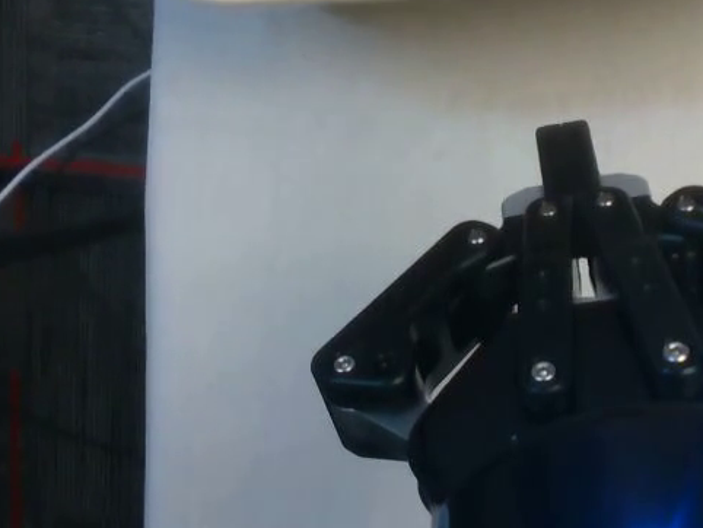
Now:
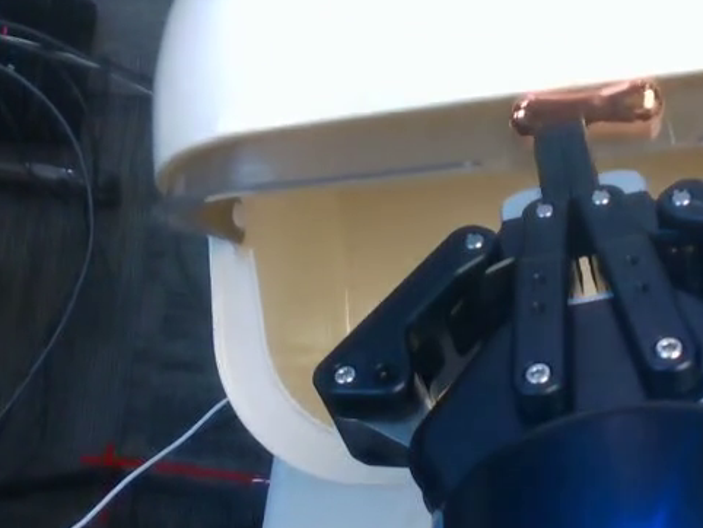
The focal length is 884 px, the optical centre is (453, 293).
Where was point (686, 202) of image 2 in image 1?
moved
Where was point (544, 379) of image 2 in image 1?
moved
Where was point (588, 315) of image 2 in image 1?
moved
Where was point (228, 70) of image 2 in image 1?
out of view
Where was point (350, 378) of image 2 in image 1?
moved
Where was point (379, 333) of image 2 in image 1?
moved
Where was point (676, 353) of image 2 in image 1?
moved
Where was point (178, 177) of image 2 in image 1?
out of view
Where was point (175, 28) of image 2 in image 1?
out of view
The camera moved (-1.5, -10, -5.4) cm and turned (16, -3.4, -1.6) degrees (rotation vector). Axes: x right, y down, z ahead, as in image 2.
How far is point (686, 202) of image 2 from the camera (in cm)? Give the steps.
Match in image 1: it moved, so can't triangulate
Depth by eye ~ 18.3 cm
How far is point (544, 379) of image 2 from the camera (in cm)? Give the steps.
Match in image 1: it moved, so can't triangulate
Depth by eye ~ 14.2 cm
